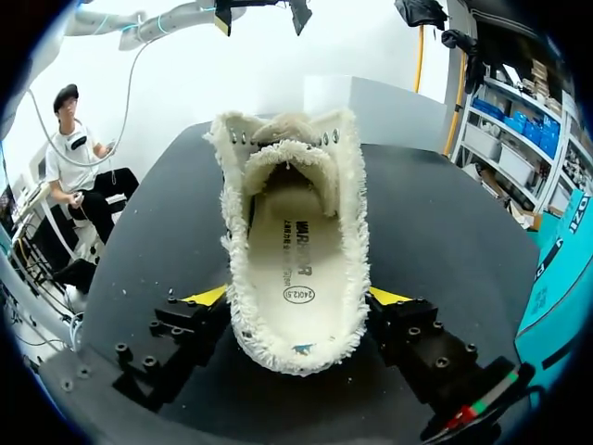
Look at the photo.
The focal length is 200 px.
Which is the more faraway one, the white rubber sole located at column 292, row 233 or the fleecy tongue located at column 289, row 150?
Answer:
white rubber sole
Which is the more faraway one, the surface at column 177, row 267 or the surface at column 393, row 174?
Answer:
surface at column 393, row 174
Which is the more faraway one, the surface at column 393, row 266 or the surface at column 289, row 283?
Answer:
surface at column 393, row 266
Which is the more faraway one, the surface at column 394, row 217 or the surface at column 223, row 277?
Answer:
surface at column 394, row 217
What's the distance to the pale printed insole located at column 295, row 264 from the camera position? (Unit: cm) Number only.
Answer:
11.7
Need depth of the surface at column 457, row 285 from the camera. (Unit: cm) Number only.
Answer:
12.4
